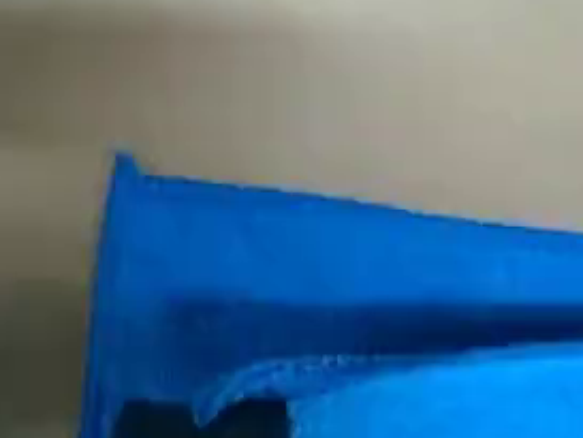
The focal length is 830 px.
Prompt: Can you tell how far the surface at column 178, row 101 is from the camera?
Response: Looks like 0.204 metres.

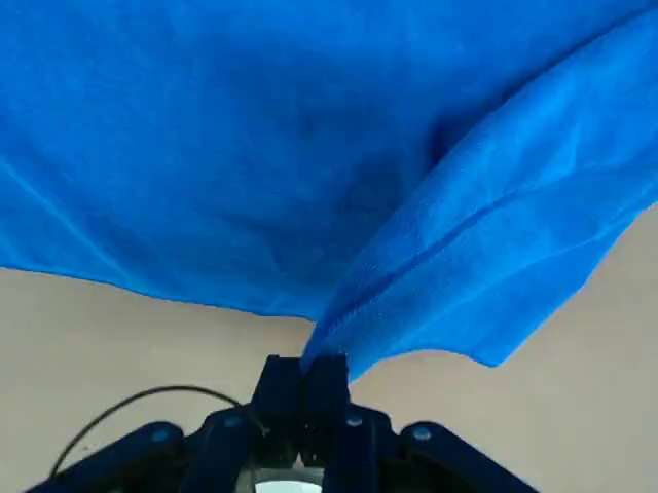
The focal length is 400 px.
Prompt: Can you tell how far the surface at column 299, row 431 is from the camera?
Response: Looks like 0.111 metres.

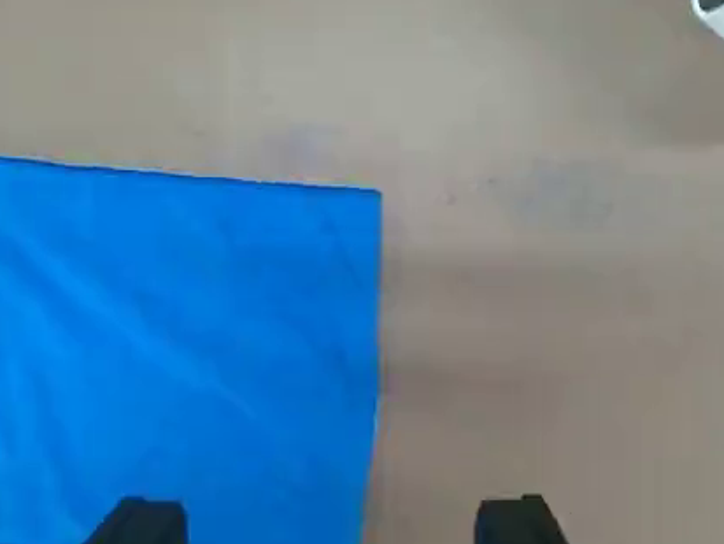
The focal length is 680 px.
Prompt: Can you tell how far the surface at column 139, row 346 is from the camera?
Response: Looks like 0.562 metres.

